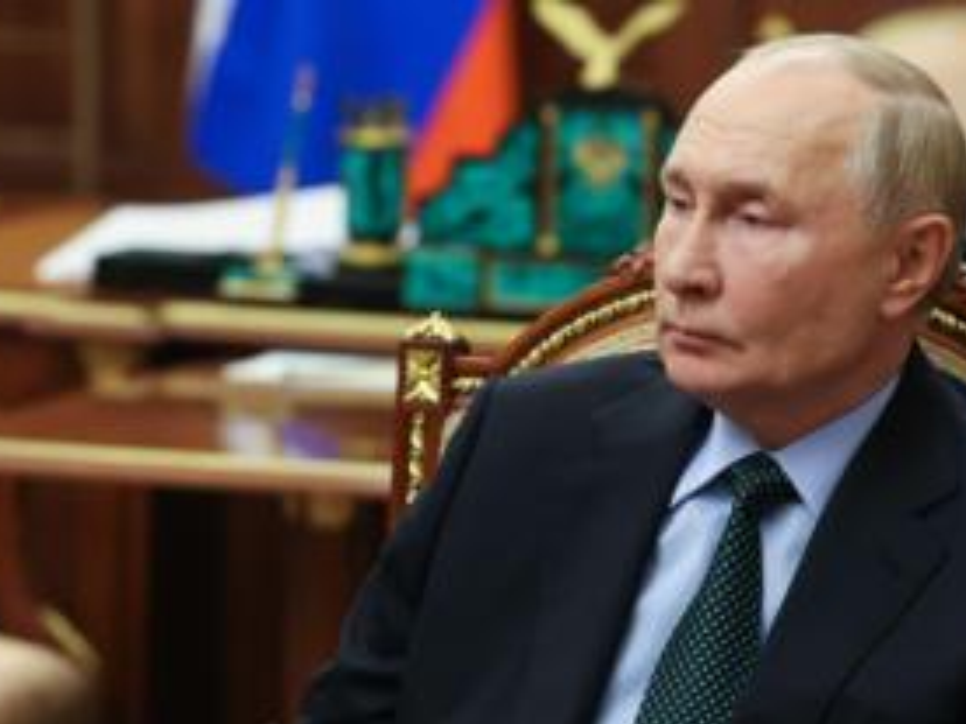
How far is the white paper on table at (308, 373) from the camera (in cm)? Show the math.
Endpoints: (222, 369), (395, 371)
Physical size ≈ 22.7 cm
Size in pixels = √((395 − 222)² + (371 − 369)²) = 173 px
Focal length ≈ 6780 px
Depth = focal length × physical size ÷ size in pixels = 6780 × 22.7 ÷ 173 = 889.6 cm
